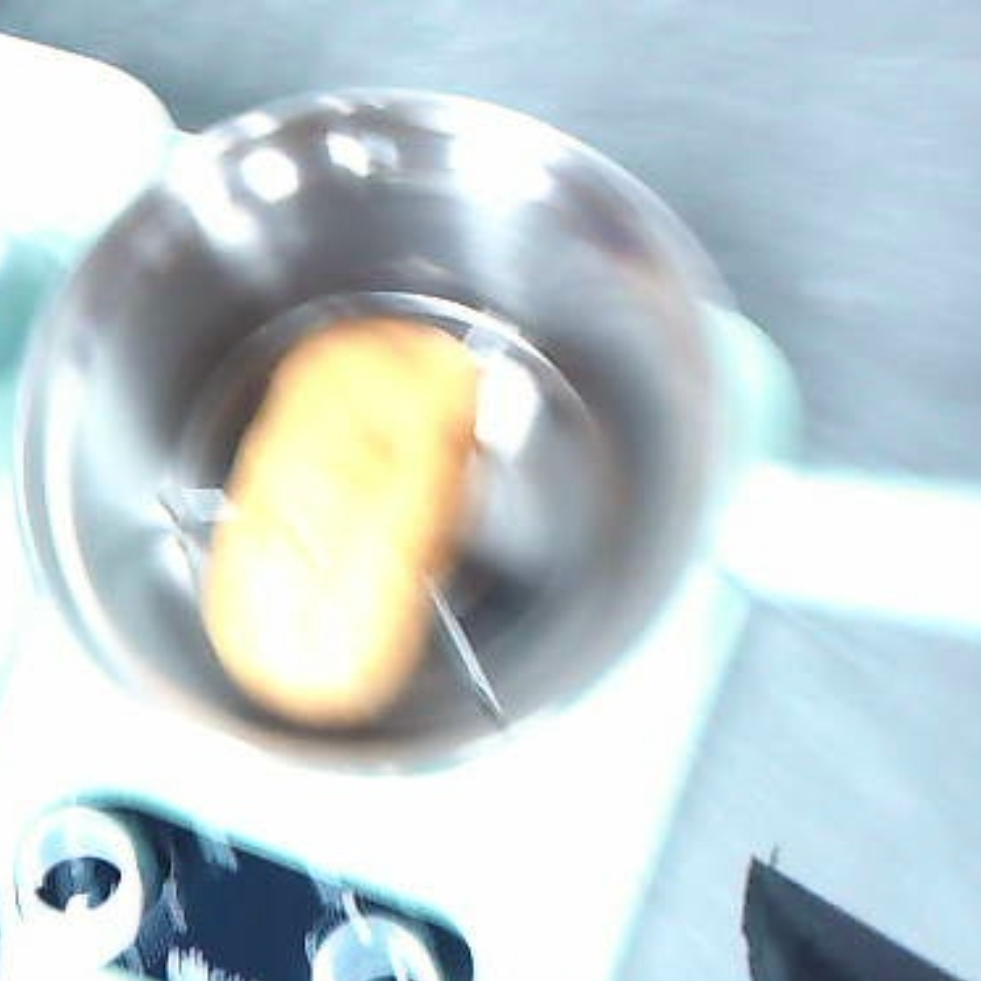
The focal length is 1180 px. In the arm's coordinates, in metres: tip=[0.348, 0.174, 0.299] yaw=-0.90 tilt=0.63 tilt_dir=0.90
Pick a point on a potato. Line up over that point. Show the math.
Potato: at (345, 487)
Spot straight below the gripper: (486, 915)
Error right in the image ~ -0.025 m
Error up in the image ~ 0.090 m
Image right, in the arm's axes = (cos(yaw), sin(yaw)) = (cos(-0.90), sin(-0.90)) = (0.622, -0.783)
Image up, in the arm's axes = (-sin(yaw), cos(yaw)) = (0.783, 0.622)
Move = error right * image right + error up * image up = -0.025 * (0.622, -0.783) + 0.090 * (0.783, 0.622) = (0.055, 0.076) m
Target = tip + move = (0.348, 0.174) + (0.055, 0.076) = (0.403, 0.250) m
Length of the move = sqrt(0.055**2 + 0.076**2) = 0.094 m
Lined up already (within 0.02 m)? 0.094 >= 0.02, so no
